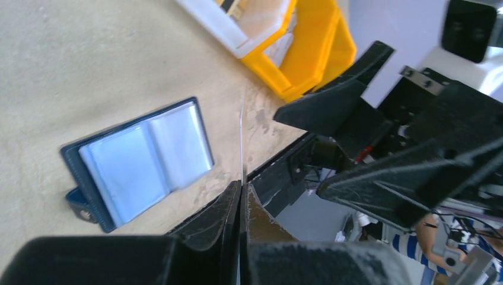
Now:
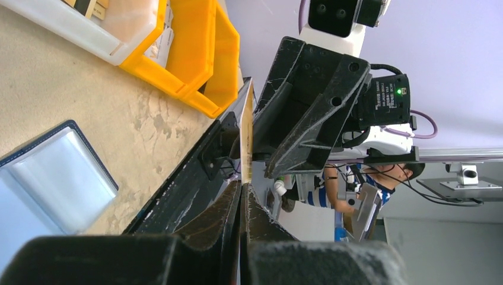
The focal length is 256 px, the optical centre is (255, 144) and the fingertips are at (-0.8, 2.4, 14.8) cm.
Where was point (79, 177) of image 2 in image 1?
[189, 144]
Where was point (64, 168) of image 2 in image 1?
[181, 134]
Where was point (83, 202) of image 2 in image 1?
[186, 166]
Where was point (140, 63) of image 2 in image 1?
[258, 59]
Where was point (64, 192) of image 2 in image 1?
[177, 153]
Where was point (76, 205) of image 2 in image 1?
[181, 166]
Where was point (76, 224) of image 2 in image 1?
[178, 181]
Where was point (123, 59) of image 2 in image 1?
[245, 54]
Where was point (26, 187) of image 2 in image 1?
[154, 140]
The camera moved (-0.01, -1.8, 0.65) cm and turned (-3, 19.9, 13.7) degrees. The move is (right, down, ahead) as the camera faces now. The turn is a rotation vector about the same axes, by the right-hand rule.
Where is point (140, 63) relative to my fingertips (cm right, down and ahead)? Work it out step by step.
In image 1: (258, 59)
Lens distortion: small
Without the rotation = (258, 59) rotated by (3, -19.9, -13.7) degrees = (141, 50)
Parallax in y = 50 - 63 = -13 px
Pixels from centre = 50 - 144 = -94 px
Depth = (focal length * move down - pixels from centre * move ahead) / parallax = (256 * (-1.8) - (-94) * 0.65) / (-13) = (-460.8 - (-61.1)) / (-13) = -399.7 / (-13) = 30.7 cm
Right of the camera ~ -14.0 cm
Down from the camera ~ -9.9 cm
From the fingertips = (right, down, depth) - fingertips = (-14.0, -9.9, 30.7) - (-0.8, 2.4, 14.8) = (-13.2, -12.3, 15.9) cm
If I closed now, would that point be between the fingertips? no
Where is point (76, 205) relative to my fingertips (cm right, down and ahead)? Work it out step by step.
In image 1: (181, 166)
Lens distortion: small
Without the rotation = (181, 166) rotated by (3, -19.9, -13.7) degrees = (78, 187)
Parallax in y = 187 - 205 = -18 px
Pixels from centre = 187 - 144 = 43 px
Depth = (focal length * move down - pixels from centre * move ahead) / parallax = (256 * (-1.8) - 43 * 0.65) / (-18) = (-460.8 - 27.95) / (-18) = -488.75 / (-18) = 27.2 cm
Right of the camera ~ -19.3 cm
Down from the camera ~ 6.5 cm
From the fingertips = (right, down, depth) - fingertips = (-19.3, 6.5, 27.2) - (-0.8, 2.4, 14.8) = (-18.5, 4.1, 12.4) cm
If I closed now, would that point be between the fingertips? no
